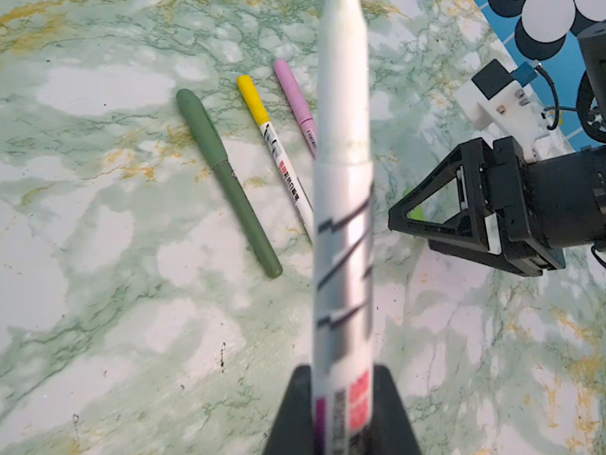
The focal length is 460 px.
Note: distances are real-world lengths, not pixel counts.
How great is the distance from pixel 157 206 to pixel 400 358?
194 mm

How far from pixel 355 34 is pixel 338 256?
0.03 metres

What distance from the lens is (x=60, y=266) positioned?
10.27 inches

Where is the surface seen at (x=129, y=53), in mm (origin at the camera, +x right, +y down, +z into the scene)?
(-123, -117, 319)

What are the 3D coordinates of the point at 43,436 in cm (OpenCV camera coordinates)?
(-11.5, 8.3, 23.8)

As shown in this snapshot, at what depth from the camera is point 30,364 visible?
9.58 inches

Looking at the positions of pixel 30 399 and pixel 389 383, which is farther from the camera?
pixel 30 399

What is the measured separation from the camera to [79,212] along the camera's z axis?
27.2cm

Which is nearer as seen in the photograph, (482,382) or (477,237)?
(477,237)

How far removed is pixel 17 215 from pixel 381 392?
0.799 ft

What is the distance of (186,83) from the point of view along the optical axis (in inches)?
13.17

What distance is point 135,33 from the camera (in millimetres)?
327

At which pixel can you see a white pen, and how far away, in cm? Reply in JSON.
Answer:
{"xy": [342, 144], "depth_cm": 6.9}

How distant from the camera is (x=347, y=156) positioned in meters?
0.07

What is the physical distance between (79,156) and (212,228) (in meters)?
0.09

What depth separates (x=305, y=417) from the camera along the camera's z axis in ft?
0.27

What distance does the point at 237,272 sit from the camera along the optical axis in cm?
30.6

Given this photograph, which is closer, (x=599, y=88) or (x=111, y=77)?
(x=599, y=88)
